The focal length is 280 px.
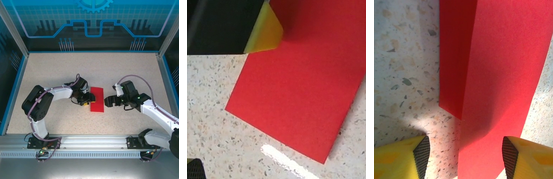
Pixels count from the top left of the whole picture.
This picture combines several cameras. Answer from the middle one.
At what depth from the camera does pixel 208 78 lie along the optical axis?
288 mm

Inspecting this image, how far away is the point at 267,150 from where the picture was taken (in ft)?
0.799

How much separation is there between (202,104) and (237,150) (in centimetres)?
6.2

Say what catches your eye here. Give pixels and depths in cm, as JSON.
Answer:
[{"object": "paper", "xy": [334, 38], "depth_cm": 21.4}]

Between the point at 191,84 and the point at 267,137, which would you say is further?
the point at 191,84

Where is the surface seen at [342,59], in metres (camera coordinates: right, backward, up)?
(0.050, -0.209, 0.023)

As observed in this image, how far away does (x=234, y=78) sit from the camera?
10.61 inches

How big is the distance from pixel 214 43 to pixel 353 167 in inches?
5.05

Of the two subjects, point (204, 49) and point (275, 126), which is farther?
point (275, 126)

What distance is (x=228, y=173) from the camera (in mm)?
265

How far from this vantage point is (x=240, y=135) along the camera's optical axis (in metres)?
0.261

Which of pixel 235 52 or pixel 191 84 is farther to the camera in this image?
pixel 191 84

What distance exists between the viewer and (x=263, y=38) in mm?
186

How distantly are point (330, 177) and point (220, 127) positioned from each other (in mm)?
117

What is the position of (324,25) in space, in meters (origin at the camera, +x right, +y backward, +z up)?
(0.039, -0.219, 0.052)

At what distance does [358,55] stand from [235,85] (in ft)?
0.392

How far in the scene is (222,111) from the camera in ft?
0.900

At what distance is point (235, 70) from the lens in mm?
269
